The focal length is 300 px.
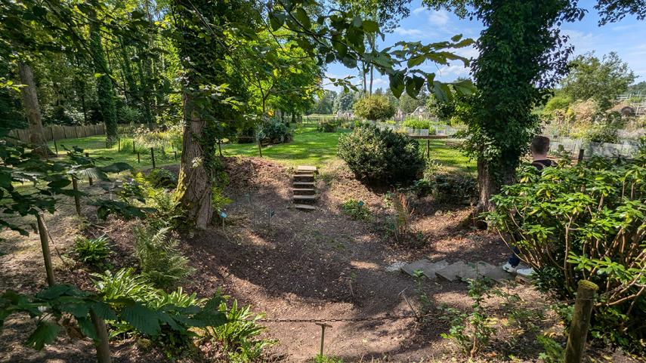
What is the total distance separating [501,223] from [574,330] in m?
1.55

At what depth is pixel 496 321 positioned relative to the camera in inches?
125

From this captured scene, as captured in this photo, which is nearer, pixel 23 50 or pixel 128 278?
pixel 23 50

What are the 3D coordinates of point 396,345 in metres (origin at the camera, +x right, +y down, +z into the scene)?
(0.88, 1.97, 3.61)

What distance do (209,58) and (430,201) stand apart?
6968 mm

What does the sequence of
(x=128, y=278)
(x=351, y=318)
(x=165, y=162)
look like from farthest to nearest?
(x=165, y=162), (x=351, y=318), (x=128, y=278)

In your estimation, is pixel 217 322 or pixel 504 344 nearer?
pixel 217 322

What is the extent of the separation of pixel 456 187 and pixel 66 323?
862 cm

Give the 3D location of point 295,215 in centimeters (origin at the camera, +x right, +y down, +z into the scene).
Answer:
(-79, 99, 870)

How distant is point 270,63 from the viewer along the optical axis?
2146 mm

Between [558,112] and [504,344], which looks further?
[558,112]

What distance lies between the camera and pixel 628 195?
299 cm

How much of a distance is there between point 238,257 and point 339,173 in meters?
5.74

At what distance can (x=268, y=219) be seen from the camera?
26.8ft

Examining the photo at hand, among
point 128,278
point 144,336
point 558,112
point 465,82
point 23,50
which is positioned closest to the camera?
point 465,82

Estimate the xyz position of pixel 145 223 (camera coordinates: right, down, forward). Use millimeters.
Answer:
(-3378, 805, 5711)

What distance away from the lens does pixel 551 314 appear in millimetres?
3270

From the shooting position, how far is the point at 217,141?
7.01 m

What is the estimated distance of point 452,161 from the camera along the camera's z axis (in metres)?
11.5

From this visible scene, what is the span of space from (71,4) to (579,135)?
22.1 metres

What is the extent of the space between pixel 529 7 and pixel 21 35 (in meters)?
7.87

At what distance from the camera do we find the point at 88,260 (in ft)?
14.6

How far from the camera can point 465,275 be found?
16.8 ft
